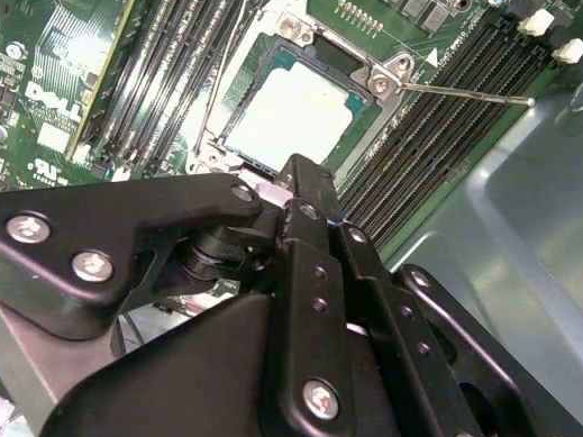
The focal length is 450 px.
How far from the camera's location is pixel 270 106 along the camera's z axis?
0.199 meters

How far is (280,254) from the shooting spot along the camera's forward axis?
0.324ft

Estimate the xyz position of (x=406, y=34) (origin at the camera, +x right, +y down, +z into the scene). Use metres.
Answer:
(0.050, -0.080, 0.192)

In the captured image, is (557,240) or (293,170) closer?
(293,170)

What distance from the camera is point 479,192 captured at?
22.3 cm

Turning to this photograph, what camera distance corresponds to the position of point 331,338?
0.249ft

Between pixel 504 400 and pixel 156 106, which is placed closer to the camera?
pixel 504 400

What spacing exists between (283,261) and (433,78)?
14.6cm

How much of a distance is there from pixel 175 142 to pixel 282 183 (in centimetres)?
8.6

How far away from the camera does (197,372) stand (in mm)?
65

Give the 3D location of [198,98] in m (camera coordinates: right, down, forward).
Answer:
(-0.043, -0.056, 0.203)

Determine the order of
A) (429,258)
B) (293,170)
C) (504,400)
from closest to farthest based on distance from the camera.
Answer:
(504,400), (293,170), (429,258)

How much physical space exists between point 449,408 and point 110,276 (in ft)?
0.192

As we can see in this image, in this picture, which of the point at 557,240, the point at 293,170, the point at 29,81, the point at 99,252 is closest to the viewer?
the point at 99,252

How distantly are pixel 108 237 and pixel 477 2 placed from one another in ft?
0.600

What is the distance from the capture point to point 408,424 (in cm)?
7.4

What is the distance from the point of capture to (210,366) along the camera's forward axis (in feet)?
0.220

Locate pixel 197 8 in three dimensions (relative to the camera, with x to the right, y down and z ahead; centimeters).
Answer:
(-4.0, -8.8, 18.2)

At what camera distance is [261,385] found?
6.8 cm

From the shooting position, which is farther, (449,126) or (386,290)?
(449,126)

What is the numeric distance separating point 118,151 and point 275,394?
17.8cm

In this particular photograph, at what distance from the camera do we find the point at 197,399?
2.41 inches

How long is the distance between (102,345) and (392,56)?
6.89 inches
